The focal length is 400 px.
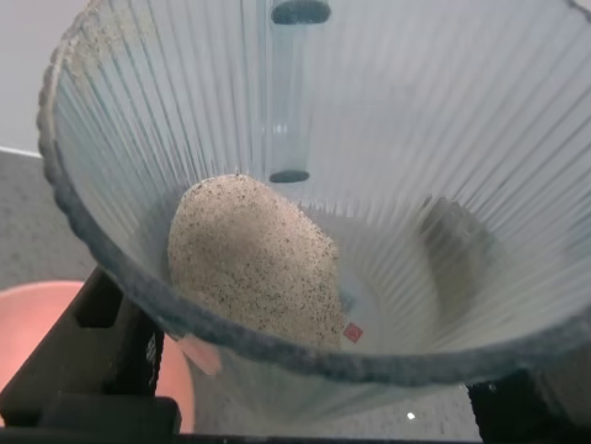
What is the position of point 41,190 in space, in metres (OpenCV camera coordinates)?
(-0.225, -0.028, 0.338)

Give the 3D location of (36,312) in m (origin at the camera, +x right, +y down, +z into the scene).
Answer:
(-0.152, 0.053, 0.223)

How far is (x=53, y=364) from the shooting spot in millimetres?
67

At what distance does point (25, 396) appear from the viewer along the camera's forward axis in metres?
0.062

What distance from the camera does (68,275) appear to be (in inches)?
11.84

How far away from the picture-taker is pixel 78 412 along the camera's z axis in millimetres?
59

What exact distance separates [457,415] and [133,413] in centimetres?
33.7

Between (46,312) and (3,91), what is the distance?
7.91 inches

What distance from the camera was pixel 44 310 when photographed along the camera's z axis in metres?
0.224

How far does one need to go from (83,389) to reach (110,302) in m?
0.020

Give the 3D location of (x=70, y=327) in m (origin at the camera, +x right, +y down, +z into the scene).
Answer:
(-0.043, 0.020, 0.074)

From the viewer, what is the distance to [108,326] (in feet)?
0.254

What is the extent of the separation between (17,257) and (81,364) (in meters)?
0.291

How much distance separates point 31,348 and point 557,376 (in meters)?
0.266

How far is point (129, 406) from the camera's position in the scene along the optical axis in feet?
0.201

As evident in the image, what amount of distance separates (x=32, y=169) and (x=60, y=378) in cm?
35.3

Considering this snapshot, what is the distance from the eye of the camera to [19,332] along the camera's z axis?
22.3cm

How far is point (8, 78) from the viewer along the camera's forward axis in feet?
0.985
